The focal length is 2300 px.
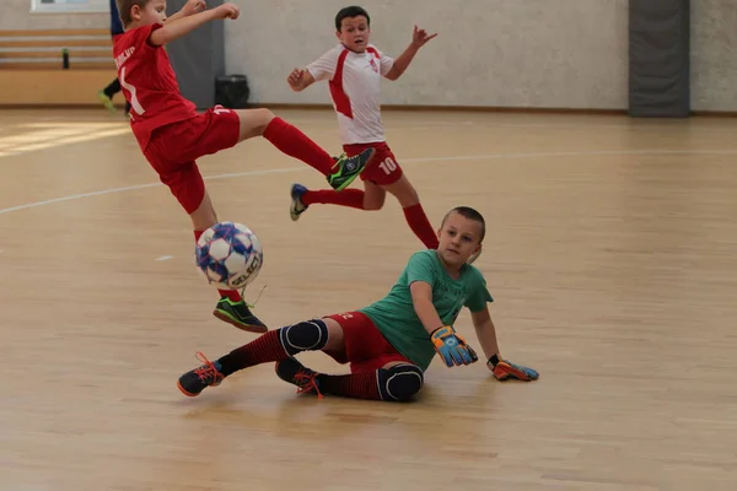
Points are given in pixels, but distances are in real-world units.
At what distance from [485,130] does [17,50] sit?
11347mm

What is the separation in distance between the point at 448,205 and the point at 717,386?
845 cm

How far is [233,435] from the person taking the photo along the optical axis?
7.23 m

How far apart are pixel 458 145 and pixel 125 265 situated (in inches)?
457

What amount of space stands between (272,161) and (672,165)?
4136 mm

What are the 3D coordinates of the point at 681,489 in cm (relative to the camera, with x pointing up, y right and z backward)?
(-65, 84, -615)

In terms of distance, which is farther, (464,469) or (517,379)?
(517,379)

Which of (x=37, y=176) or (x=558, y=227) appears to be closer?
(x=558, y=227)

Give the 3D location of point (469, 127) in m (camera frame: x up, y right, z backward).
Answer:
(1.43, 1.22, -27.67)

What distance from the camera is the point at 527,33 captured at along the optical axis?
30608mm

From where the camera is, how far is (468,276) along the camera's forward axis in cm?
825

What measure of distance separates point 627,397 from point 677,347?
1.27 m

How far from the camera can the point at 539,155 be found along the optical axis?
72.2ft

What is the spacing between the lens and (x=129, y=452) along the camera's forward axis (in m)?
6.90

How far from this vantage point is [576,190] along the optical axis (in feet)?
57.6

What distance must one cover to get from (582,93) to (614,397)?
74.7 feet

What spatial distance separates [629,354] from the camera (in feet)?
29.3

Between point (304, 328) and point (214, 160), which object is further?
point (214, 160)

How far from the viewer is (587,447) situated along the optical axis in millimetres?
6862

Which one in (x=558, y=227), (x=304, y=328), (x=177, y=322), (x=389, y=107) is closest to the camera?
(x=304, y=328)

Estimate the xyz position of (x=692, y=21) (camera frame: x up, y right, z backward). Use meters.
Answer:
(2.85, 4.11, -29.17)

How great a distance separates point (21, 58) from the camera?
117ft

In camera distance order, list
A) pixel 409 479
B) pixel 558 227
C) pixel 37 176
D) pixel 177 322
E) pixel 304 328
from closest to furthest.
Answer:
pixel 409 479
pixel 304 328
pixel 177 322
pixel 558 227
pixel 37 176
